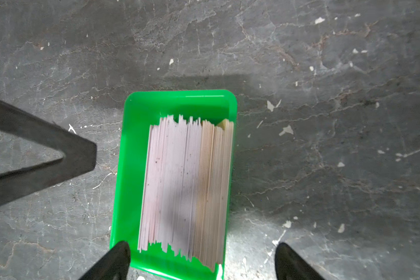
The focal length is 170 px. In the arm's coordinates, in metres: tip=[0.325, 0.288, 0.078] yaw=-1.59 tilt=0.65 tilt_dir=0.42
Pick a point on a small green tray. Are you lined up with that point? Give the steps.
Small green tray: pixel (128, 163)
Going straight down, the gripper lands at: (208, 240)
Offset right in the image ≈ -0.073 m
Offset up in the image ≈ 0.049 m
Image right, in the arm's axes = (cos(yaw), sin(yaw)) = (cos(-1.59), sin(-1.59)) = (-0.019, -1.000)
Image up, in the arm's axes = (-sin(yaw), cos(yaw)) = (1.000, -0.019)
Move = offset right × image right + offset up × image up = -0.073 × (-0.019, -1.000) + 0.049 × (1.000, -0.019) = (0.050, 0.072) m
Goal = tip + move = (0.325, 0.288) + (0.050, 0.072) = (0.375, 0.360) m
Distance to move = √(0.050² + 0.072²) = 0.088 m
Lined up (within 0.02 m)? 0.088 ≥ 0.02, so no
